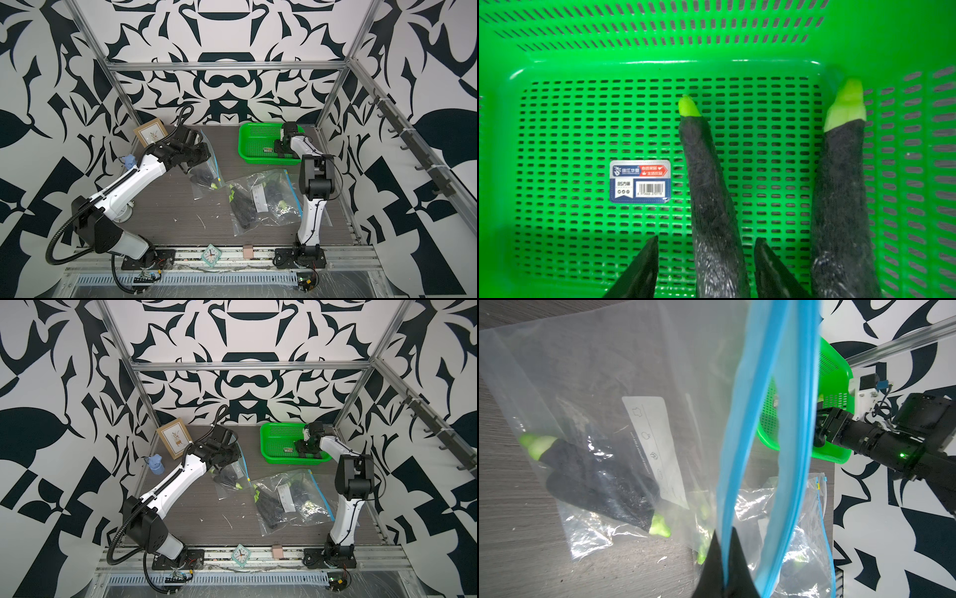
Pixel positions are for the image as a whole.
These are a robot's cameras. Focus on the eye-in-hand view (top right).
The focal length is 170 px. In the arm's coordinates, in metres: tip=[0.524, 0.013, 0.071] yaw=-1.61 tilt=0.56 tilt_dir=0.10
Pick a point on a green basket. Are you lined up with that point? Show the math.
Green basket: pixel (582, 116)
Spot straight below the gripper: (714, 219)
Error right in the picture ≈ -0.121 m
Error up in the picture ≈ 0.083 m
Picture right, in the arm's axes = (cos(yaw), sin(yaw)) = (cos(-1.61), sin(-1.61)) = (-0.039, -0.999)
Picture up, in the arm's axes = (-sin(yaw), cos(yaw)) = (0.999, -0.039)
Move = error right × picture right + error up × picture up = -0.121 × (-0.039, -0.999) + 0.083 × (0.999, -0.039) = (0.088, 0.118) m
Target = tip + move = (0.524, 0.013) + (0.088, 0.118) = (0.612, 0.131) m
Length of the move = √(0.088² + 0.118²) = 0.147 m
Lined up (within 0.02 m)? 0.147 ≥ 0.02, so no
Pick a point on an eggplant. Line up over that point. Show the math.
Eggplant: pixel (711, 193)
Spot straight below the gripper: (714, 219)
Error right in the picture ≈ 0.000 m
Error up in the picture ≈ 0.026 m
Picture right, in the arm's axes = (cos(yaw), sin(yaw)) = (cos(-1.61), sin(-1.61)) = (-0.039, -0.999)
Picture up, in the arm's axes = (-sin(yaw), cos(yaw)) = (0.999, -0.039)
Move = error right × picture right + error up × picture up = 0.000 × (-0.039, -0.999) + 0.026 × (0.999, -0.039) = (0.026, -0.001) m
Target = tip + move = (0.524, 0.013) + (0.026, -0.001) = (0.550, 0.012) m
Length of the move = √(0.026² + (-0.001)²) = 0.026 m
Lined up to begin with (within 0.02 m)? 0.026 ≥ 0.02, so no
